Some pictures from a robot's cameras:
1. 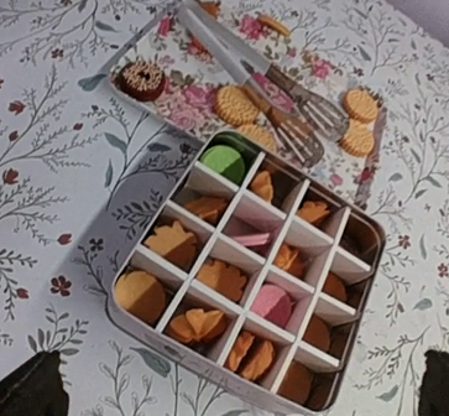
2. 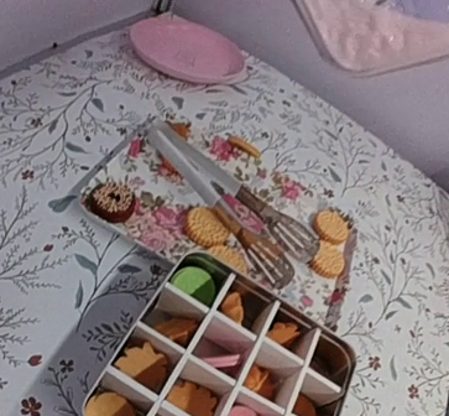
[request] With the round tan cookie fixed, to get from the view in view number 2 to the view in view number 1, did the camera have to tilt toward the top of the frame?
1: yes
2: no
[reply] 2
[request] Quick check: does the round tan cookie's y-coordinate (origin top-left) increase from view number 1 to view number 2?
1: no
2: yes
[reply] 2
